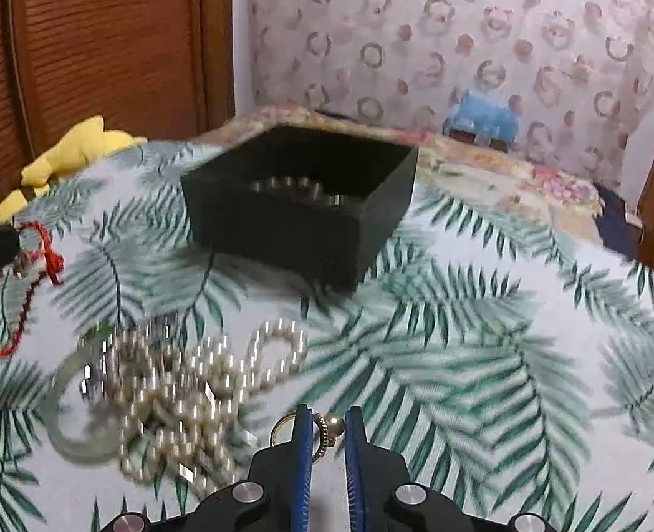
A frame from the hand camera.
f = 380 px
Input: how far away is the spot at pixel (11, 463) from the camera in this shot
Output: Looks like 5.1 inches.
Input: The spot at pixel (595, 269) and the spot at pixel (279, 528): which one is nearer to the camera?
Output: The spot at pixel (279, 528).
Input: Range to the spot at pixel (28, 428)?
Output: The spot at pixel (28, 428) sits about 5.8 inches away.
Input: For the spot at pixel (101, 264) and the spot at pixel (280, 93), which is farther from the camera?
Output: I think the spot at pixel (280, 93).
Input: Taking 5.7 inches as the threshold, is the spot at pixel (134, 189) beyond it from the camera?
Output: yep
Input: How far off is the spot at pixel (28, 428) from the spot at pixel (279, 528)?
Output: Just about 6.9 inches.
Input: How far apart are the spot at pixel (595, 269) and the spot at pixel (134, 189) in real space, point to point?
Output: approx 17.4 inches
